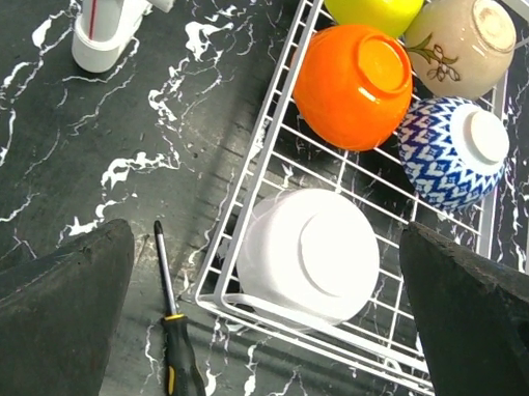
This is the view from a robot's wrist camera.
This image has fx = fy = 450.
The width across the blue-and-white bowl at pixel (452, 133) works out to 9.4 cm.
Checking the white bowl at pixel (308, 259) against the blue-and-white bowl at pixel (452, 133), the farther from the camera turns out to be the blue-and-white bowl.
